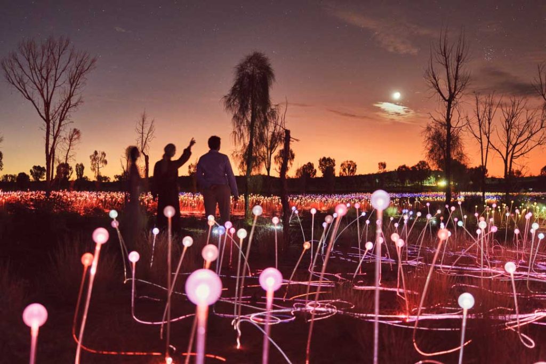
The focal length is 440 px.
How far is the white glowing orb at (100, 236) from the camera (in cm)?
268.6
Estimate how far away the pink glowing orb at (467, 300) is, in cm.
240.6
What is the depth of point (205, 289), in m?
1.48
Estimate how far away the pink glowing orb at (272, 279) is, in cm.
233.4
